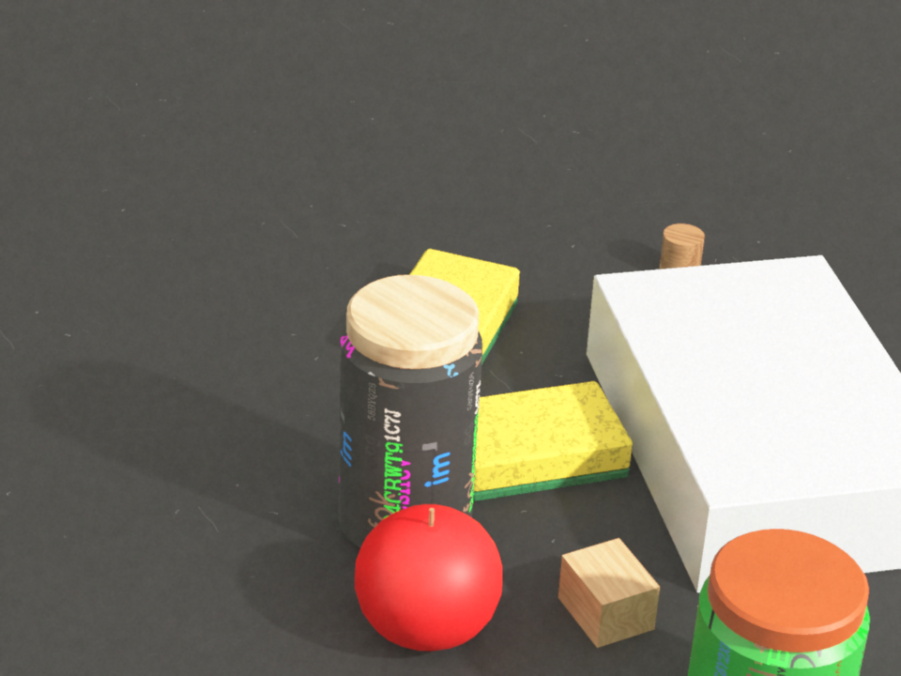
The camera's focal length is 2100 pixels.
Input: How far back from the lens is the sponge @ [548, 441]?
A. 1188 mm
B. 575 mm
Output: A
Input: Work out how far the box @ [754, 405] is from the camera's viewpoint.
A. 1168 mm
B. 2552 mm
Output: A
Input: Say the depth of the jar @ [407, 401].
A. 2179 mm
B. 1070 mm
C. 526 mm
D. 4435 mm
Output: B
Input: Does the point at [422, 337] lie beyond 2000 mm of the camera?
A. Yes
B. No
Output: B
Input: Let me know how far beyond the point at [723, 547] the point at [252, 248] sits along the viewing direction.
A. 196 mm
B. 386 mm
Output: B
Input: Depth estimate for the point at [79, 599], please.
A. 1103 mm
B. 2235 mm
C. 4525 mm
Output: A
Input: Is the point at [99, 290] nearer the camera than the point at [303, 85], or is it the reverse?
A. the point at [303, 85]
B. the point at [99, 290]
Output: B
